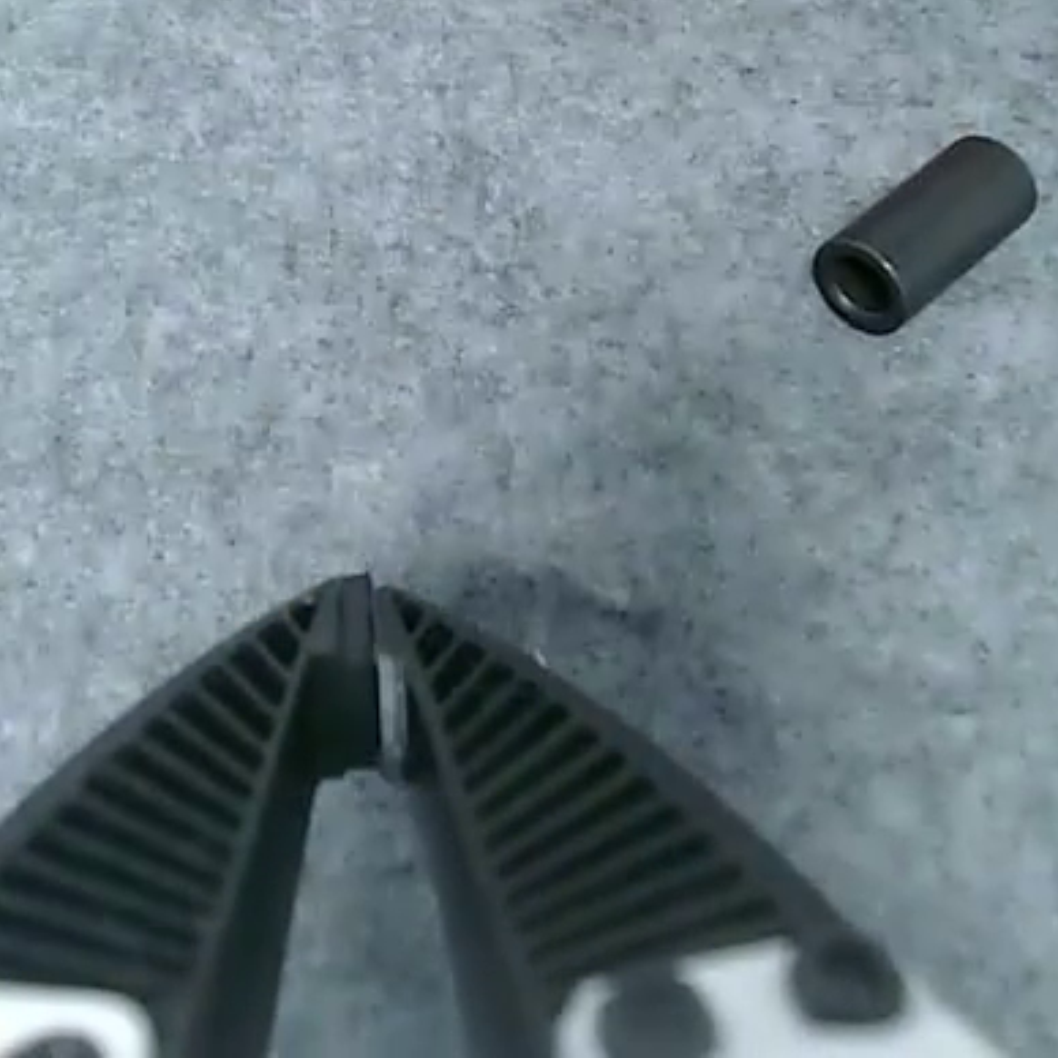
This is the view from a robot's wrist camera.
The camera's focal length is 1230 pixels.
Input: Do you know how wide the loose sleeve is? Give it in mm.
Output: Roughly 17 mm
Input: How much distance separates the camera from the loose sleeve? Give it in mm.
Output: Roughly 193 mm
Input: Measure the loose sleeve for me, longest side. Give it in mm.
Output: Roughly 38 mm
